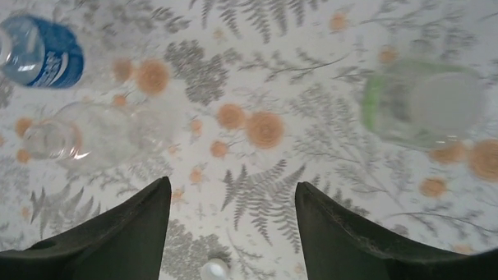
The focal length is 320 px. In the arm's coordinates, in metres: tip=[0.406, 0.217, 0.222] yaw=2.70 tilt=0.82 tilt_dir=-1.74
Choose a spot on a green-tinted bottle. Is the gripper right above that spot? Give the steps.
Green-tinted bottle: at (422, 102)
Where the gripper would land: (287, 148)
Gap right in the picture ≈ 0.127 m
Gap up in the picture ≈ 0.049 m
Picture right, in the arm's axes = (cos(yaw), sin(yaw)) = (cos(2.70), sin(2.70)) = (-0.904, 0.427)
Picture up, in the arm's axes = (-sin(yaw), cos(yaw)) = (-0.427, -0.904)
Move = gap right × picture right + gap up × picture up = 0.127 × (-0.904, 0.427) + 0.049 × (-0.427, -0.904) = (-0.136, 0.010) m
New position = tip + move = (0.406, 0.217) + (-0.136, 0.010) = (0.270, 0.227) m
Distance to move = √((-0.136)² + 0.010²) = 0.136 m
Lined up (within 0.02 m)? 0.136 ≥ 0.02, so no
